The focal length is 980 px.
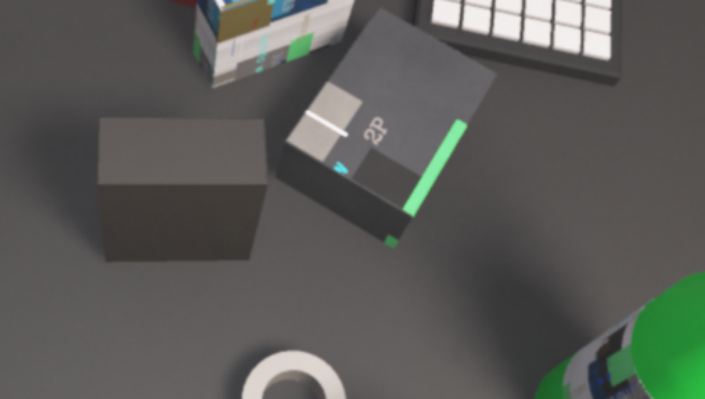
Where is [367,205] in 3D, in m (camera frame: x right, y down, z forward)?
(0.008, 0.003, 0.513)

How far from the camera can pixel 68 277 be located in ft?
1.631

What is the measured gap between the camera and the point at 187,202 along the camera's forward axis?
17.51 inches

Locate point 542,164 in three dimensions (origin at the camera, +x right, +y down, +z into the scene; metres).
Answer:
(0.111, -0.021, 0.579)

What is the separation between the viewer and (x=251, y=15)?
509 mm

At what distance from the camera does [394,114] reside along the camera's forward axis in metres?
0.522

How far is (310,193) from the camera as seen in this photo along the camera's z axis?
53.5cm

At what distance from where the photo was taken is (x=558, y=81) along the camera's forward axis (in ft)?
1.989

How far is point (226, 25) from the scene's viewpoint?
505 mm

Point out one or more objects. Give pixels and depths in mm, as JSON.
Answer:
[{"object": "box", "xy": [276, 4], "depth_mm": 512}]

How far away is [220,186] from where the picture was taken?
0.432 meters

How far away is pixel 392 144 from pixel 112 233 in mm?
151
